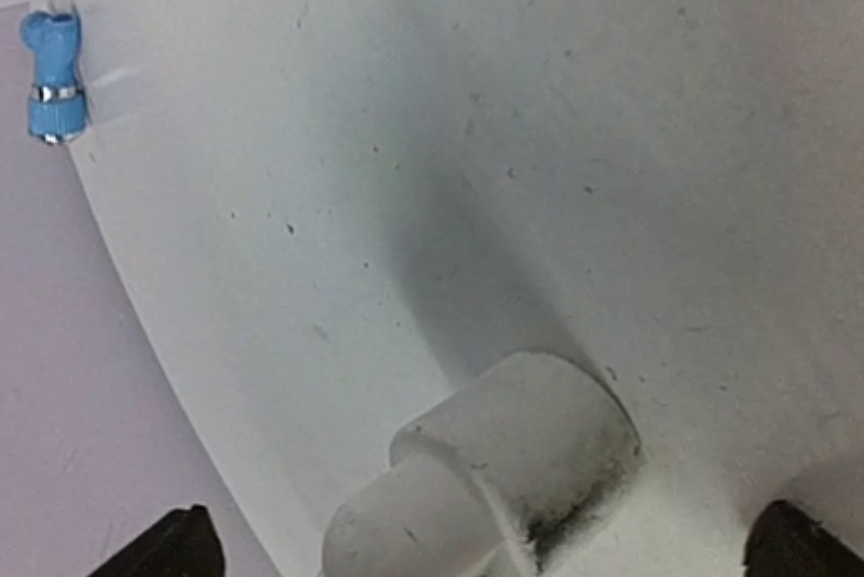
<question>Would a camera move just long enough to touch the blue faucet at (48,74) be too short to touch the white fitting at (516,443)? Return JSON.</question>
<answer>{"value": "no"}</answer>
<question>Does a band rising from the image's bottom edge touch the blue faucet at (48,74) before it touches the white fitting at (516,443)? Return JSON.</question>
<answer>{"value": "no"}</answer>
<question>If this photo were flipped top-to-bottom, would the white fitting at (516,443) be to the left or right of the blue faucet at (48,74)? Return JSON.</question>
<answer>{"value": "right"}</answer>
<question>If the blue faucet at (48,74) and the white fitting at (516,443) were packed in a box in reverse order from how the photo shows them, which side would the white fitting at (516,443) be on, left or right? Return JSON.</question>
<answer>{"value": "left"}</answer>
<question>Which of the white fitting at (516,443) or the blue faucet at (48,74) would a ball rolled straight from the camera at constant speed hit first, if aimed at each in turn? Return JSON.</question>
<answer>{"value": "the white fitting"}</answer>
